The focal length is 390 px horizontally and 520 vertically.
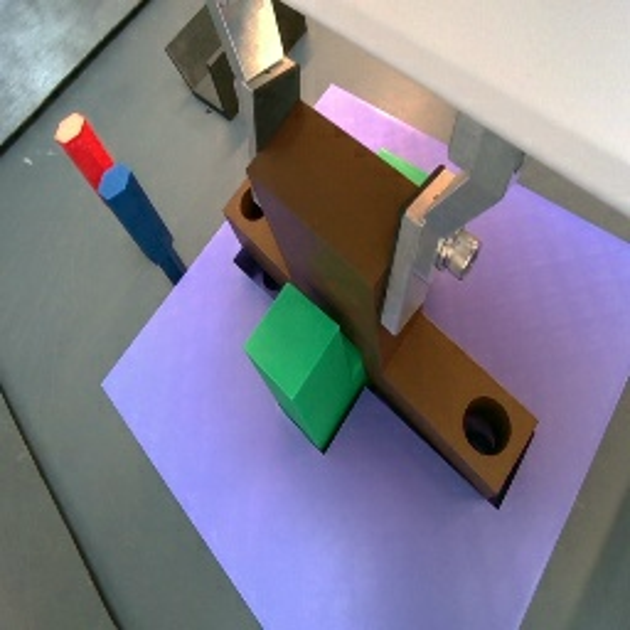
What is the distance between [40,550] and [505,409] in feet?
0.915

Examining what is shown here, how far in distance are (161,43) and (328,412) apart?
44.1 cm

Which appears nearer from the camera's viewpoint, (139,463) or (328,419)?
(328,419)

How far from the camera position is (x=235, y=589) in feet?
0.764

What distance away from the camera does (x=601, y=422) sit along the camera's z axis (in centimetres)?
17.6

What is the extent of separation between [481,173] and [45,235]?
42.4 cm

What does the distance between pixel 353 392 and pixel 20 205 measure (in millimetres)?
410

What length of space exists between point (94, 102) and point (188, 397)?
36.7 cm

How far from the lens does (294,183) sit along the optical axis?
14.2 cm

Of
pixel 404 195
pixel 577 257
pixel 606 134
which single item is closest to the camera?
pixel 606 134

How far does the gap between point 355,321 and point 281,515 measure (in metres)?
0.084

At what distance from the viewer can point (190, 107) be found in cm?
40.8

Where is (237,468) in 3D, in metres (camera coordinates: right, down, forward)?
(-0.037, 0.060, 0.203)

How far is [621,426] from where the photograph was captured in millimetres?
220

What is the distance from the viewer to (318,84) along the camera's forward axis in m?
0.377

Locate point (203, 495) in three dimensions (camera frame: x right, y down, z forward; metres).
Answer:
(-0.055, 0.070, 0.201)

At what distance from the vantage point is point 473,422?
0.616 feet

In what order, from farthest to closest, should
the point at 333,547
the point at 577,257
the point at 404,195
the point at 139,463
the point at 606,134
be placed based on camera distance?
the point at 139,463
the point at 577,257
the point at 333,547
the point at 404,195
the point at 606,134

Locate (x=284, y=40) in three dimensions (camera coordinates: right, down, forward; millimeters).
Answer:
(-24, -214, 395)

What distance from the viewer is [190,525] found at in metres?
0.252

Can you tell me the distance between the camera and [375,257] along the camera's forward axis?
12.6 cm

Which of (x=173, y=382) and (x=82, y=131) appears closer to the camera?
(x=173, y=382)

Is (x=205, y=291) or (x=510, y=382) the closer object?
(x=510, y=382)
